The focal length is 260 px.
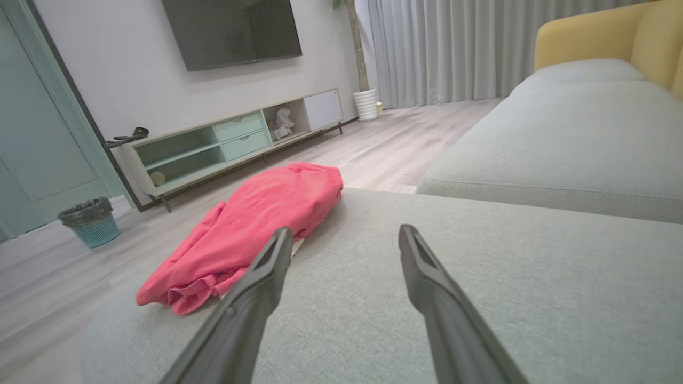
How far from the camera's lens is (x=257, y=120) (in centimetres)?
220.0

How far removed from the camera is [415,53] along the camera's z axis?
345.4cm

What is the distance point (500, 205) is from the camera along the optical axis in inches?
14.56

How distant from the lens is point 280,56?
255.3 cm

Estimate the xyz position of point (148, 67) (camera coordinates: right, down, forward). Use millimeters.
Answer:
(-1391, -1048, 1830)

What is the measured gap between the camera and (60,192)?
2057 millimetres

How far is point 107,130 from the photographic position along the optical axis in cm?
171.4

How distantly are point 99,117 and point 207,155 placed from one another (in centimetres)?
70.7

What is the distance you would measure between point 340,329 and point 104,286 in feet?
4.567

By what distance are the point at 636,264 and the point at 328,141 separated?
9.086 feet

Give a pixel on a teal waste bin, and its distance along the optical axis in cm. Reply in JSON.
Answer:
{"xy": [90, 221], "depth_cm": 144.6}

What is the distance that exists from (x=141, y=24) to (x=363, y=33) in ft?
8.800

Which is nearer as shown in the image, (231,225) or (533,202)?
(231,225)

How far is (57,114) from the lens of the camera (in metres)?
1.939

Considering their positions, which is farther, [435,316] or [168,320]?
[168,320]

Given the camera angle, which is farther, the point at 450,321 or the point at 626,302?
the point at 626,302

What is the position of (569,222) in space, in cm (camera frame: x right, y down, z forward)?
(25.9, 1.0, 29.2)

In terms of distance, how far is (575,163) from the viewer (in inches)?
17.98
